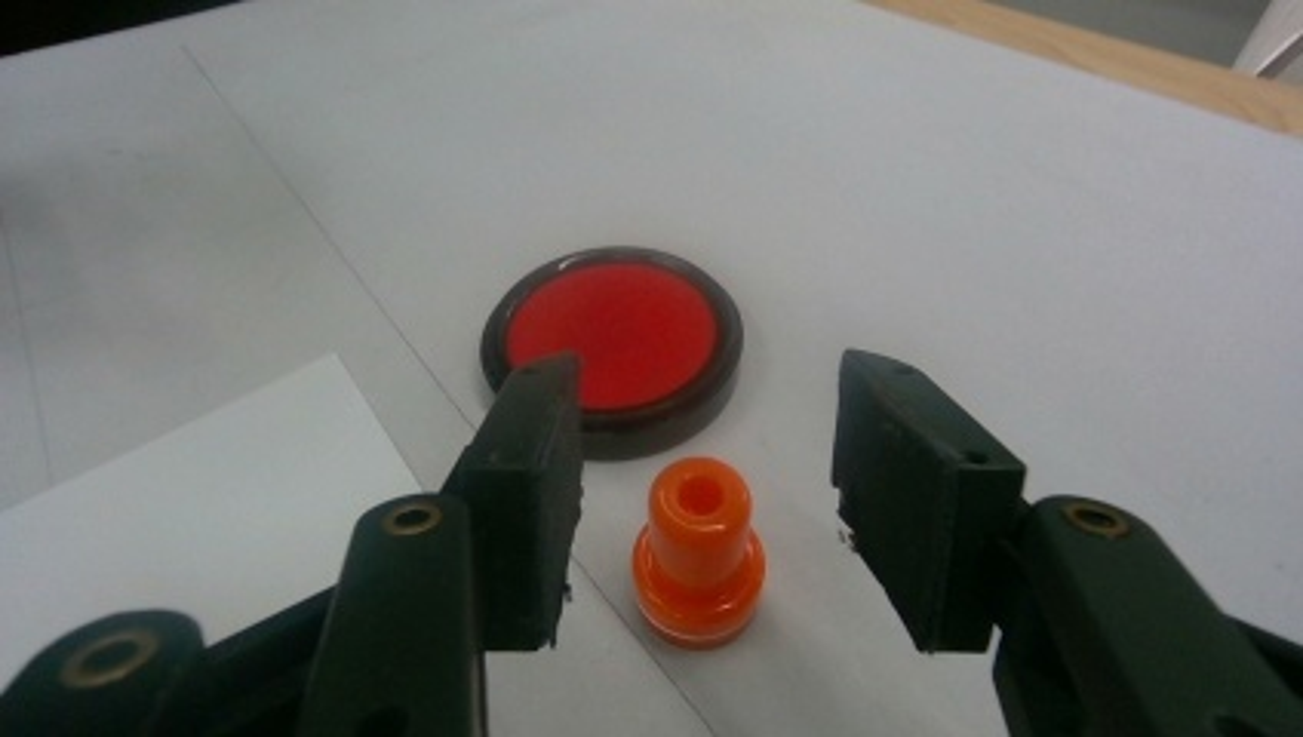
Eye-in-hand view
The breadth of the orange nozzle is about 2.5 centimeters.
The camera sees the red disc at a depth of 18.2 centimeters.
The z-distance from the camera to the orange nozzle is 11.4 centimeters.
